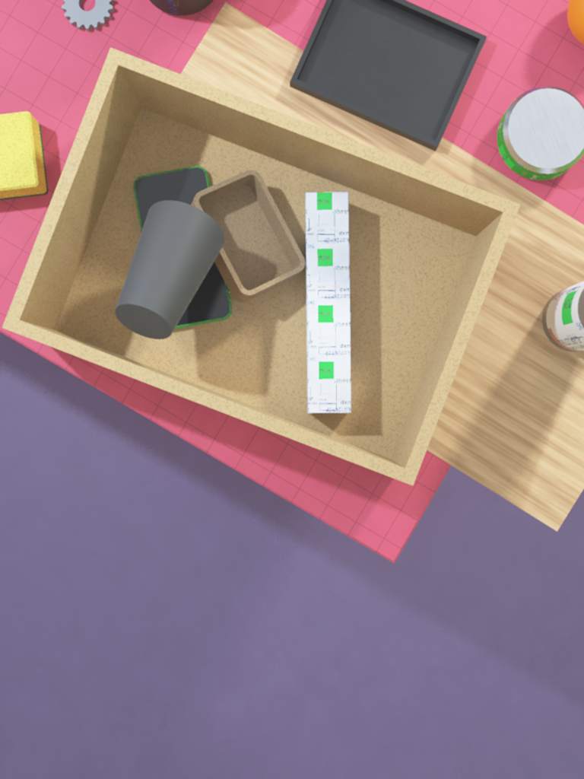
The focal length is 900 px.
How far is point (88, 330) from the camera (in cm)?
89.7
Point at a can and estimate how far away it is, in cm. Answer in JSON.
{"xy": [542, 133], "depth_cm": 86.7}
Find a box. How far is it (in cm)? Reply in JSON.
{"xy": [328, 303], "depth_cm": 85.3}
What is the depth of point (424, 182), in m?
0.783
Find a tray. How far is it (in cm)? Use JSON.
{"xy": [250, 236], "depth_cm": 88.6}
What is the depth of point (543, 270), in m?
0.900
